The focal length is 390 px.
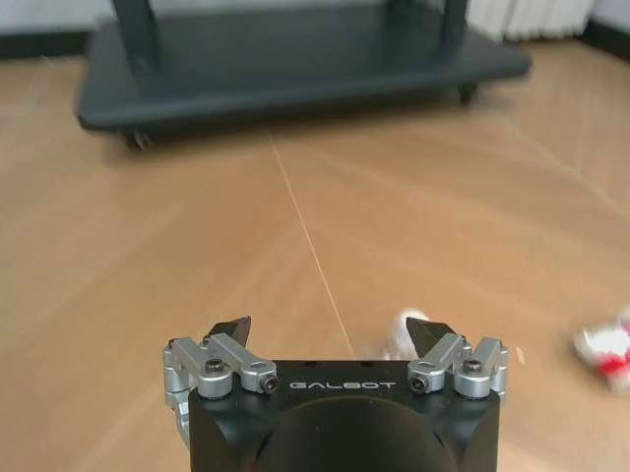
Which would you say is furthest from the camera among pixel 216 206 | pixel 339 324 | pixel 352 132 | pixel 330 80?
pixel 352 132

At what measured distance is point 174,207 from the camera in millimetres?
492

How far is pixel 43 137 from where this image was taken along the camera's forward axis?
0.59m

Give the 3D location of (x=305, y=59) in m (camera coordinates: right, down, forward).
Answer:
(-0.006, -0.288, 0.609)

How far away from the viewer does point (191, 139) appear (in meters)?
0.61

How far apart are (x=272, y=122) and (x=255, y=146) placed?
2.98 inches

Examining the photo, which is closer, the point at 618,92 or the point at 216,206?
the point at 216,206

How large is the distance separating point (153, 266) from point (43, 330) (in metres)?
0.12

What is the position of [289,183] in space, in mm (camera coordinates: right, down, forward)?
(-27, -79, 536)

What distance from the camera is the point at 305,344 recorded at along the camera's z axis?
36.2 centimetres

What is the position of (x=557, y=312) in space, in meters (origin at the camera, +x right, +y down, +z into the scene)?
(0.252, 0.073, 0.387)

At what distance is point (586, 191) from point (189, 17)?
75.5cm

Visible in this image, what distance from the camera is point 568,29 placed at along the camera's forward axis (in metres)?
0.92

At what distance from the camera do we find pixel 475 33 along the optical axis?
2.322ft

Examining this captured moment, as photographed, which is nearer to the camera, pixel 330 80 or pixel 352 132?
pixel 330 80

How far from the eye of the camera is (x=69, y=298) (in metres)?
0.39

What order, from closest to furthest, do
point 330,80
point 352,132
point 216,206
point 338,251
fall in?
point 338,251
point 216,206
point 330,80
point 352,132

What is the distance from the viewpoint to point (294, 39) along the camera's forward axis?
0.67 meters

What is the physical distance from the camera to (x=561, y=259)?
43.9 centimetres

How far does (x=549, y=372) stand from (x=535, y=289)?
0.10 meters

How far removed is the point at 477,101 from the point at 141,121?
1.932 ft

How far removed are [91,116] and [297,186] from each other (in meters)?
0.27

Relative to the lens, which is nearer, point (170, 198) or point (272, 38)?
point (170, 198)
